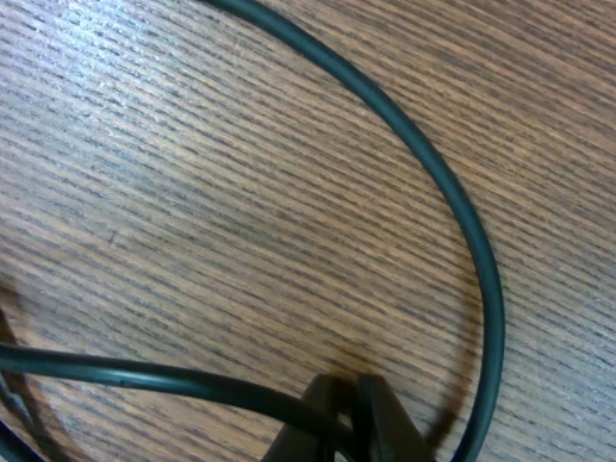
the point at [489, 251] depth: 3.6 inches.
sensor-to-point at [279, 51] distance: 3.6 inches.
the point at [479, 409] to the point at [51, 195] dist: 4.0 inches.
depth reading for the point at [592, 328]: 3.6 inches.
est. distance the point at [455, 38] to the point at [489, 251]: 1.7 inches.
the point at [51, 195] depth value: 4.0 inches.
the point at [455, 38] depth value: 3.5 inches.
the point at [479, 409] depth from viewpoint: 3.7 inches.
